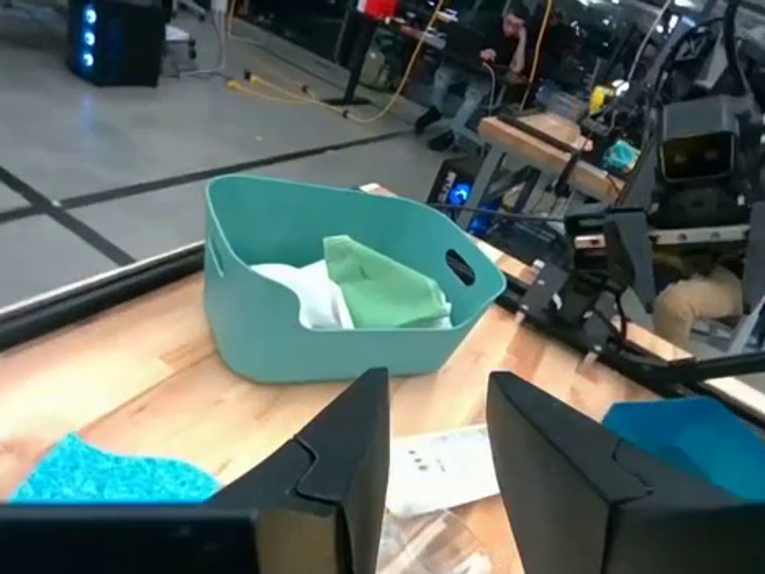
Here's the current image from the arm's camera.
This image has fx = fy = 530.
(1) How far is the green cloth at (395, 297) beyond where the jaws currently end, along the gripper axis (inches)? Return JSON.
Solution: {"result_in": 15.6}
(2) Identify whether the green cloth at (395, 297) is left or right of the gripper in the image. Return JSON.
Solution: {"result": "left"}
